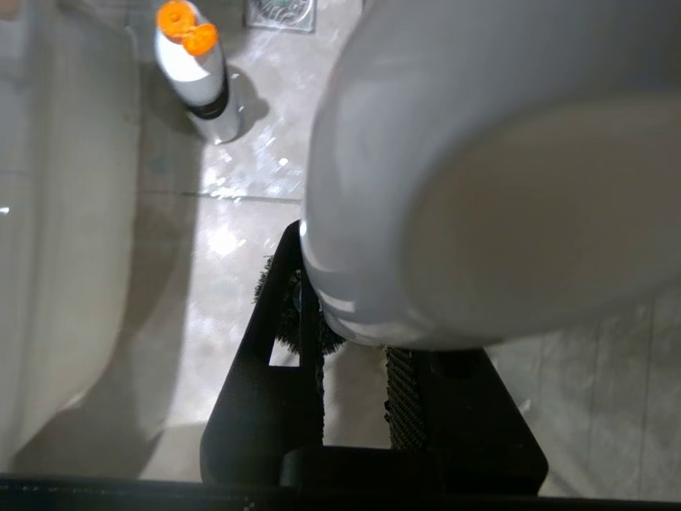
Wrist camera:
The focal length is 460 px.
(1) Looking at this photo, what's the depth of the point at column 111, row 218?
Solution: roughly 22.3in
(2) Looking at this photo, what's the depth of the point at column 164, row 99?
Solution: roughly 24.7in
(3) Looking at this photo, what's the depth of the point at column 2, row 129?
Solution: roughly 8.8in
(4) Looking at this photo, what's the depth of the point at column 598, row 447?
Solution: roughly 26.7in
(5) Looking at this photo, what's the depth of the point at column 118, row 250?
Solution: roughly 23.1in
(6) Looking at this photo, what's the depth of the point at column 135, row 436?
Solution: roughly 24.2in
